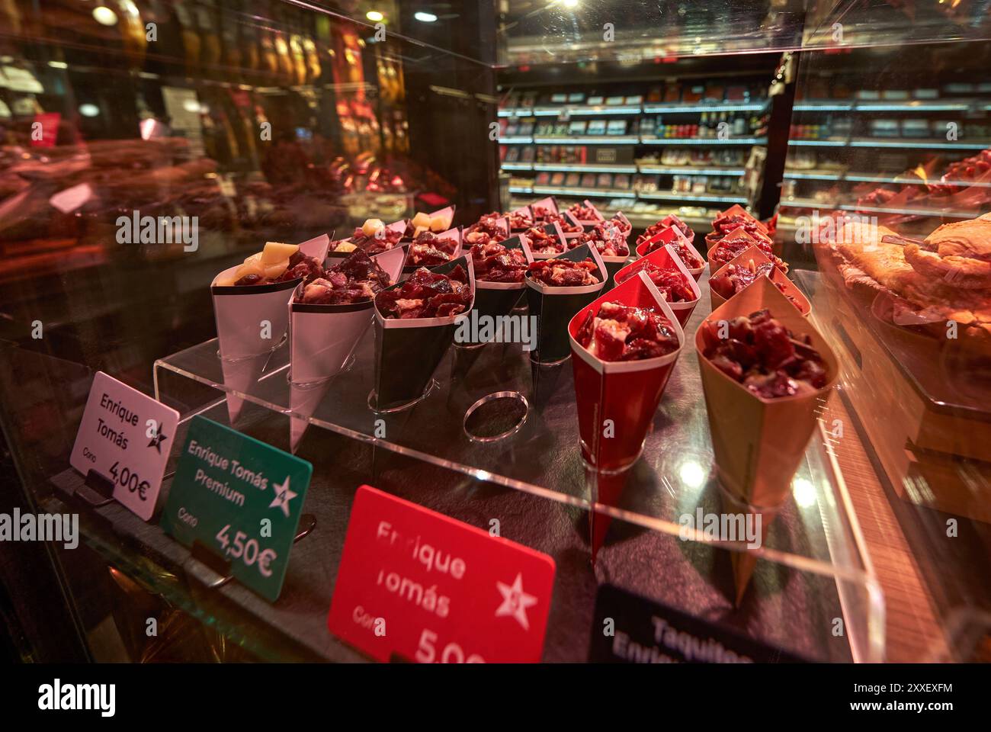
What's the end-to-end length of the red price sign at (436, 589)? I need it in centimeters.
Somewhere around 9.5 centimeters.
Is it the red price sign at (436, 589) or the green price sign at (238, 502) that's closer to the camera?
The nearer one is the red price sign.
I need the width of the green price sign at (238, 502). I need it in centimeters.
Somewhere near 8.3 centimeters.
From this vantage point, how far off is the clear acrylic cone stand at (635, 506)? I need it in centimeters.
31.2 centimeters.
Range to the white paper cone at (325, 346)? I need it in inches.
The white paper cone at (325, 346) sits about 16.3 inches away.
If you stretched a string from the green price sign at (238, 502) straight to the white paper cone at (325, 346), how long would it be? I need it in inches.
Straight line: 4.9 inches.
